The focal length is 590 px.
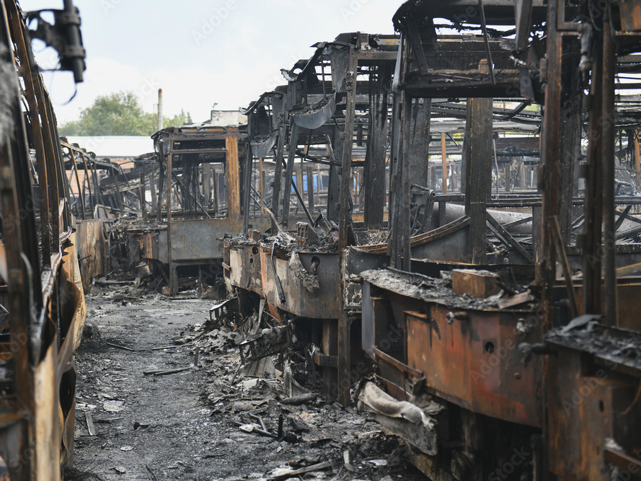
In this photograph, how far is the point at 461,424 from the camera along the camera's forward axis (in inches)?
152

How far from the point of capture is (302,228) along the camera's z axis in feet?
23.4

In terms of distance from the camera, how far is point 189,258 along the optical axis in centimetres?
1402

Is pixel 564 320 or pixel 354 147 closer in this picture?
pixel 564 320

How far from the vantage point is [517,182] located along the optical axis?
26.1 m

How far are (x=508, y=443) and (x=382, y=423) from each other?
997 mm

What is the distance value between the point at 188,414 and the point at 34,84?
350 cm

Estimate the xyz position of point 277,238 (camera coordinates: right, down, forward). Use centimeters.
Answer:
(-57, -3, 777)

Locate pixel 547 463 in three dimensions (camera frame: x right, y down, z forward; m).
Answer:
(1.16, 1.14, 3.04)

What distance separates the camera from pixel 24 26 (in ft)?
16.0

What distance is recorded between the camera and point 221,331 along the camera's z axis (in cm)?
960

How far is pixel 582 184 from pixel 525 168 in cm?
1272

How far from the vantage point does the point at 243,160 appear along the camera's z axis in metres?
15.6

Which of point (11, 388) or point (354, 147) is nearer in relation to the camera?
point (11, 388)

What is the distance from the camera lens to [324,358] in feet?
20.6

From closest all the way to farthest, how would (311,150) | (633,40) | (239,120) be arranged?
(633,40) < (311,150) < (239,120)

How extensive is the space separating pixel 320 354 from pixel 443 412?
268 cm

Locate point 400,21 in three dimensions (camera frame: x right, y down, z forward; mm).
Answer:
(690, -1888, 5095)

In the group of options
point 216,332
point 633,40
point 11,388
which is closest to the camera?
point 11,388

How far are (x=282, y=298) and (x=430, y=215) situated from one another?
7.66ft

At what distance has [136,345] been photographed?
922cm

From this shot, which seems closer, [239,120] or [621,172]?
[621,172]

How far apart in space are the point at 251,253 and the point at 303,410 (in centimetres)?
334
